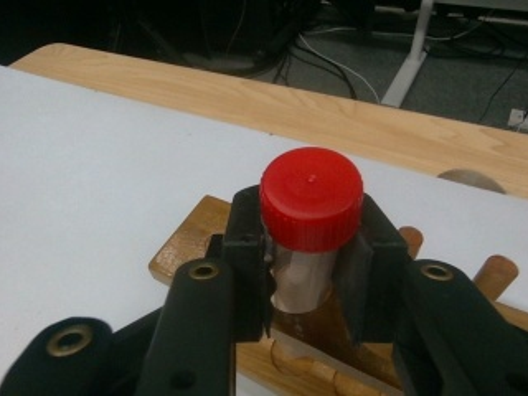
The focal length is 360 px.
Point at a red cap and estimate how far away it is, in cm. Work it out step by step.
Pixel: (311, 188)
Edges: (261, 199), (362, 199)
Span in the image = 362 - 261 = 101 px
Actual span: about 1.7 cm
Depth = focal length * actual span / span in the image = 360 * 1.7 / 101 = 6.1 cm
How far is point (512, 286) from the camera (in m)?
0.189
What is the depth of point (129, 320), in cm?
19.5
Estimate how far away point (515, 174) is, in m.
0.267
